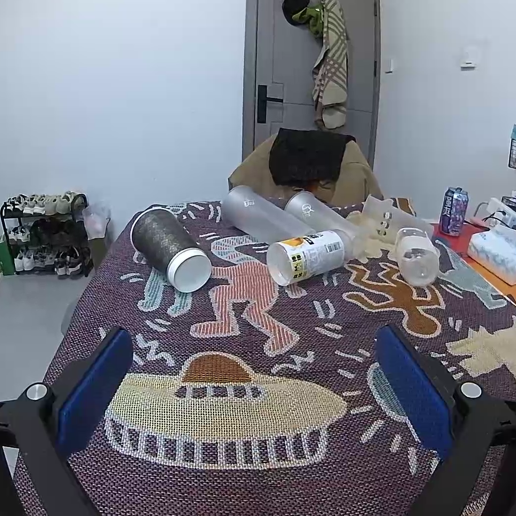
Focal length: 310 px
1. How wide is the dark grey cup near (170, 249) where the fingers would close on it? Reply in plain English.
Best guess: 7.4 cm.
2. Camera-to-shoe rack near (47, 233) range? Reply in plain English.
The camera is 163.3 cm from the shoe rack near (47, 233).
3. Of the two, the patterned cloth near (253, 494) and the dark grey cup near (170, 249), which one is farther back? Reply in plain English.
The dark grey cup, I'd say.
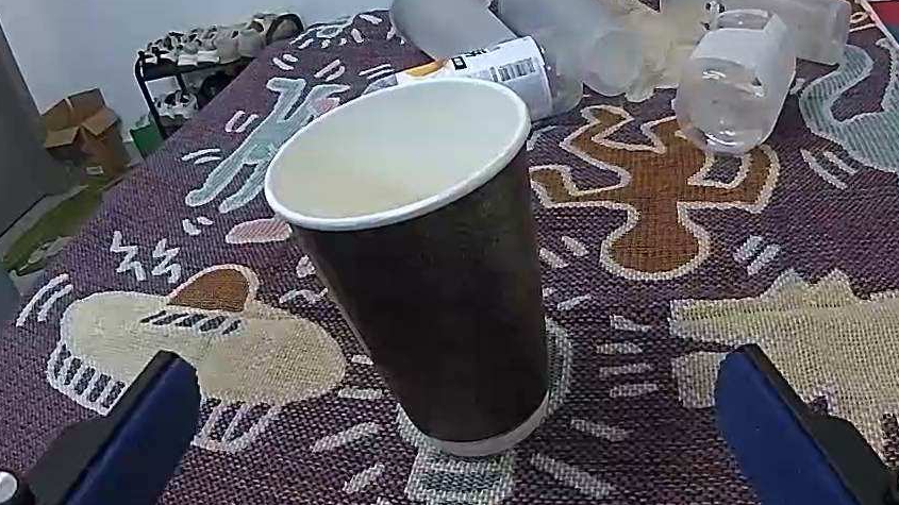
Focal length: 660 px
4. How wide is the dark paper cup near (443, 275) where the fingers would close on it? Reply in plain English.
Best guess: 7.1 cm.
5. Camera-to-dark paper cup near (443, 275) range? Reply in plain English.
The camera is 18.9 cm from the dark paper cup near (443, 275).
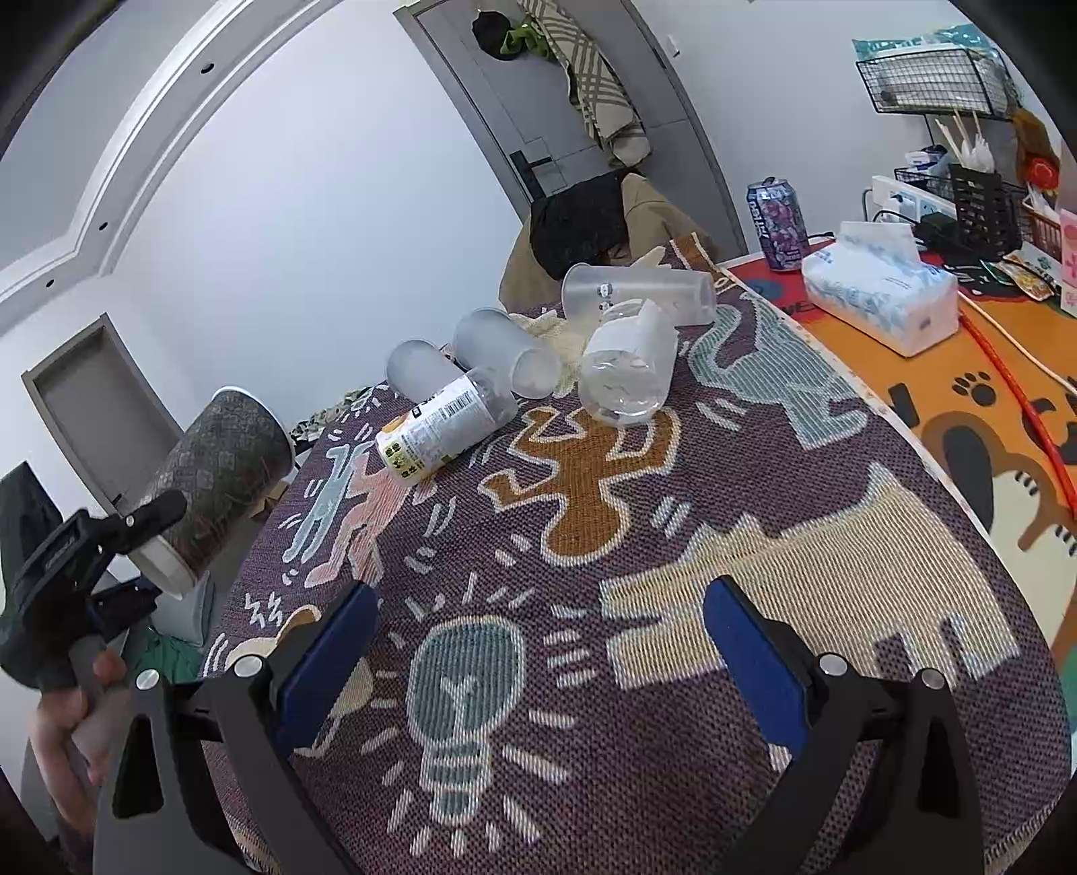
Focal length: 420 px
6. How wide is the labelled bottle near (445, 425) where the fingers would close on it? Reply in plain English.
Best guess: 5.8 cm.
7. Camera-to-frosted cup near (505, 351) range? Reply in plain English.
The camera is 40.3 cm from the frosted cup near (505, 351).
